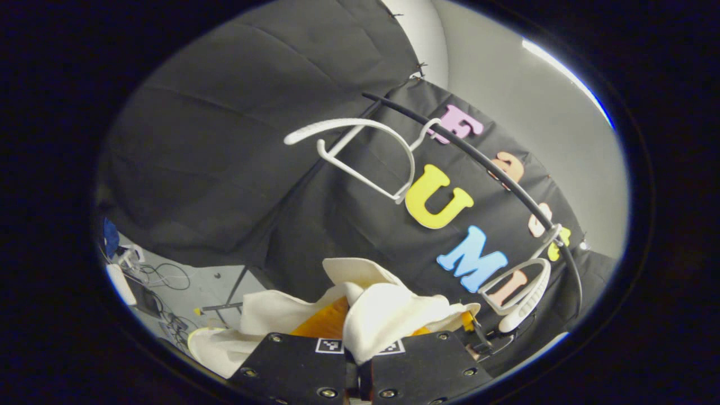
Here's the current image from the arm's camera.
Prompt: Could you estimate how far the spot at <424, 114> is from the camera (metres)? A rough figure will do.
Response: Approximately 0.99 m.

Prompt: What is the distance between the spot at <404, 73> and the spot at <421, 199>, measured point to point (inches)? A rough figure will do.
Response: Approximately 41 in.

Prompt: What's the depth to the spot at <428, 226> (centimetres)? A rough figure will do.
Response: Approximately 88 cm.

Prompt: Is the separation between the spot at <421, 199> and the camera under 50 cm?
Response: No.

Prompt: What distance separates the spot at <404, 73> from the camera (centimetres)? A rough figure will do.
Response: Approximately 93 cm.

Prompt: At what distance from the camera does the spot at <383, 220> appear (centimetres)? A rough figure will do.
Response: Approximately 94 cm.

